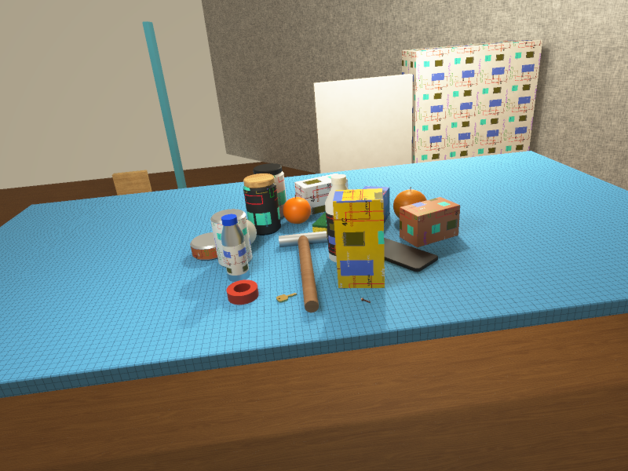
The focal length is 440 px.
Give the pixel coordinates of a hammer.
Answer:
(306, 264)

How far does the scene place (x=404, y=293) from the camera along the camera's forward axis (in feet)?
2.63

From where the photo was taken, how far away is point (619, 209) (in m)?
1.06

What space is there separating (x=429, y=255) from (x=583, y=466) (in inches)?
44.35

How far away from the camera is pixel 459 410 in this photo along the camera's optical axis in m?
1.72

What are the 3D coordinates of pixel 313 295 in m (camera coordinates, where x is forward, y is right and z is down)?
(0.775, -0.001, 0.105)

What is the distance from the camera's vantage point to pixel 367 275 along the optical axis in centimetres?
81.6

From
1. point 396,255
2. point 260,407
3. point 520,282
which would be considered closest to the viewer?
point 520,282

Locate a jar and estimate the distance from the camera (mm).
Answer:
(262, 202), 1050 mm

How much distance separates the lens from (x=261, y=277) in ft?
2.95

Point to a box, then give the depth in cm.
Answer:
(429, 221), 95.1 cm

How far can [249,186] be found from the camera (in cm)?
104.2

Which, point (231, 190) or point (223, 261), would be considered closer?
point (223, 261)

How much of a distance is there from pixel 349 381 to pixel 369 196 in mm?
1339

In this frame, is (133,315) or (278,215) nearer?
(133,315)

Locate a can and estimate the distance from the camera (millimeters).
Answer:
[204, 247], 972 millimeters

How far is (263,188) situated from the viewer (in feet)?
3.41

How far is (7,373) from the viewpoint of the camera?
2.250ft

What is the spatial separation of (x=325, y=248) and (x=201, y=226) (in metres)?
0.38

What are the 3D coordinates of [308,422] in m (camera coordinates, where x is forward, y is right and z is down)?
(1.724, -0.023, 0.730)

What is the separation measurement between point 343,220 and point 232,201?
64.4cm
